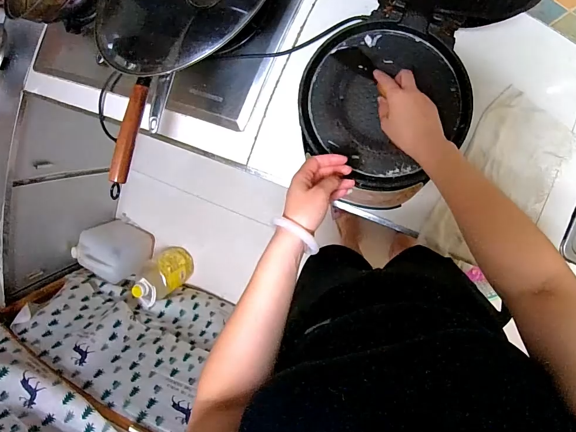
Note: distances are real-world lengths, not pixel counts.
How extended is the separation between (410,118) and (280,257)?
227mm

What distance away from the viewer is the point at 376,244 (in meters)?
1.231

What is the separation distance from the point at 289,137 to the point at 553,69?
20.67 inches

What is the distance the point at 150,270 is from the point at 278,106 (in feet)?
2.776

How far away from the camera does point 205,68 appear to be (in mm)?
635

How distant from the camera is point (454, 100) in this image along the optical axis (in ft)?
1.703

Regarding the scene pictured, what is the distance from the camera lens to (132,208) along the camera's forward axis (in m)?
1.436

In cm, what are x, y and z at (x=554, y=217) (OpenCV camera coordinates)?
(48.8, -0.5, 53.8)

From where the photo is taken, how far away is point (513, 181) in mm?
552

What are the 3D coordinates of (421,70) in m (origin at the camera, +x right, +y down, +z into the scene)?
(0.206, -0.242, 0.528)

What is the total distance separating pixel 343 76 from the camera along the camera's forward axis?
22.20 inches

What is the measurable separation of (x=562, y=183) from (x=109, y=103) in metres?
0.925

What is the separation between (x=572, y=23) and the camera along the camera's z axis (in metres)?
0.431

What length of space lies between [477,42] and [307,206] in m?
0.491

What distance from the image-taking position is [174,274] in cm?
130.4

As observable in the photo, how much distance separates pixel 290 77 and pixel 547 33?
50.6 cm

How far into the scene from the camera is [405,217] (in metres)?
0.608

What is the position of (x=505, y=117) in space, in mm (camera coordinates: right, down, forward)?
(371, -182, 534)
